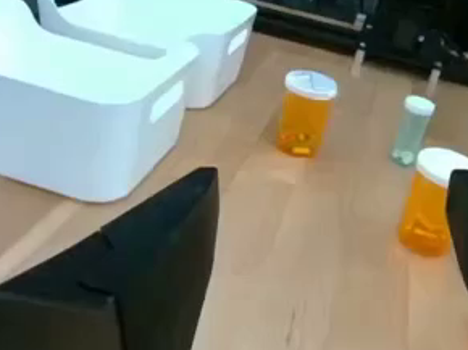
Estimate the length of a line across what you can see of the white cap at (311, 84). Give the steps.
True size ≈ 4.4 cm
Opposite edges: (285, 80), (336, 89)
Size in pixels = √((336 − 285)² + (89 − 80)²) = 52 px
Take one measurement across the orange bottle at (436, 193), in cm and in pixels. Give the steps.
True size ≈ 7.6 cm
Opposite edges: (413, 251), (454, 152)
Size in pixels = √((454 − 413)² + (251 − 152)²) = 107 px
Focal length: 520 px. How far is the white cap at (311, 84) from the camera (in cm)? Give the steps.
Depth = focal length × true size ÷ size in pixels = 520 × 4.4 ÷ 52 = 44.0 cm
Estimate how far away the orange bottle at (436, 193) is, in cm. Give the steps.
Depth = focal length × true size ÷ size in pixels = 520 × 7.6 ÷ 107 = 36.9 cm
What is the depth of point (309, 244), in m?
0.360
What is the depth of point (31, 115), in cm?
32.9
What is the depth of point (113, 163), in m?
0.342
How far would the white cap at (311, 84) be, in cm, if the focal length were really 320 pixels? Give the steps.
Depth = focal length × true size ÷ size in pixels = 320 × 4.4 ÷ 52 = 27.1 cm
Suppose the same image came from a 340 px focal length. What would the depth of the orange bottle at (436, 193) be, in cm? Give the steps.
Depth = focal length × true size ÷ size in pixels = 340 × 7.6 ÷ 107 = 24.1 cm
